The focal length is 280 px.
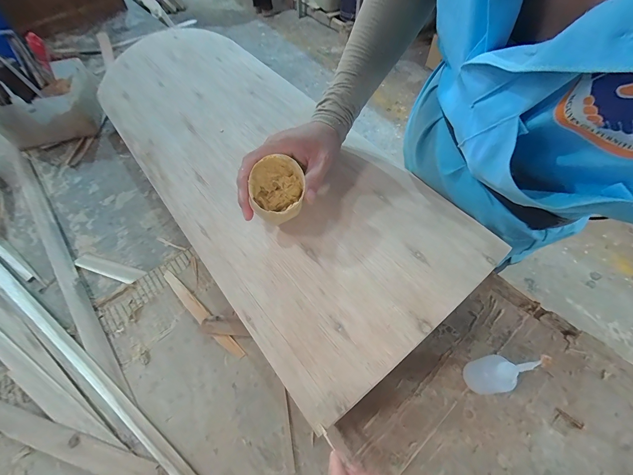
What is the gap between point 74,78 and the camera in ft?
1.889

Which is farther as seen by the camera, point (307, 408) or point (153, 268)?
point (153, 268)

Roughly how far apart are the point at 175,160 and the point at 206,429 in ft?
1.151

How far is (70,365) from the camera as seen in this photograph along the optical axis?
1.076 feet

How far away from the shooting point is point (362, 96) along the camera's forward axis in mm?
340

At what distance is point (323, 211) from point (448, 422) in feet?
0.853

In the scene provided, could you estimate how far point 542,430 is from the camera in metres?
0.292

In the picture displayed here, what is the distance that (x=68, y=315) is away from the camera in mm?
371

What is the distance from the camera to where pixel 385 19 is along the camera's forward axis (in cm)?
31.7

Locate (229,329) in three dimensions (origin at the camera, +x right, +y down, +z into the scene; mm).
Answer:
(-108, 114, 349)

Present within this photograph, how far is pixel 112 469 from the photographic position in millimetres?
269

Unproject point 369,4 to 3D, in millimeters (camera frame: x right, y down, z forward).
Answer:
(62, -275, 333)

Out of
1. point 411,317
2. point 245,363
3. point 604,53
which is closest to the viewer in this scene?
point 604,53

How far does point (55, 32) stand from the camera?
82.4 cm

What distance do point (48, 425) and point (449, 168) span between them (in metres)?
0.528

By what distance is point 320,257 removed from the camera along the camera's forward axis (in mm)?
296

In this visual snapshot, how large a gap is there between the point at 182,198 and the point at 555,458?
51.2 cm

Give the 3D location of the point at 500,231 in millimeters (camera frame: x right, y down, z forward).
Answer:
(239, -8, 366)

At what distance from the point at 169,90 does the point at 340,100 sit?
0.316 metres

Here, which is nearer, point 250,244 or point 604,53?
point 604,53

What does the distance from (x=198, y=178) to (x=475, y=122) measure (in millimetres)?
332

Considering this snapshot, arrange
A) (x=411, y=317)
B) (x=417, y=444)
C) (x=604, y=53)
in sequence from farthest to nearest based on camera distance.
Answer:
1. (x=417, y=444)
2. (x=411, y=317)
3. (x=604, y=53)

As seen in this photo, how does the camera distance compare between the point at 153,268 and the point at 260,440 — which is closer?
the point at 260,440
